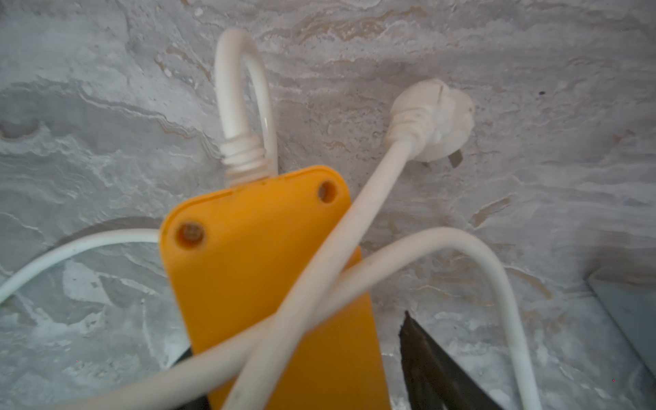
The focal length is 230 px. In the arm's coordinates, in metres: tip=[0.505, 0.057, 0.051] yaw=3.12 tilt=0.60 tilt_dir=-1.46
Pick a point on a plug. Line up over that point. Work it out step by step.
Plug: at (431, 114)
Going straight down, the gripper lands at: (321, 309)
Error right in the image ~ 0.048 m
Error up in the image ~ 0.084 m
Image right, in the arm's axes = (cos(yaw), sin(yaw)) = (cos(3.12), sin(3.12)) = (-1.000, 0.022)
Image up, in the arm's axes = (-sin(yaw), cos(yaw)) = (-0.022, -1.000)
Move = error right * image right + error up * image up = 0.048 * (-1.000, 0.022) + 0.084 * (-0.022, -1.000) = (-0.050, -0.083) m
Goal = tip + move = (0.505, 0.057) + (-0.050, -0.083) = (0.455, -0.026) m
Length of the move = sqrt((-0.050)**2 + (-0.083)**2) = 0.097 m
Lined up before the move (within 0.02 m)? 0.097 >= 0.02, so no
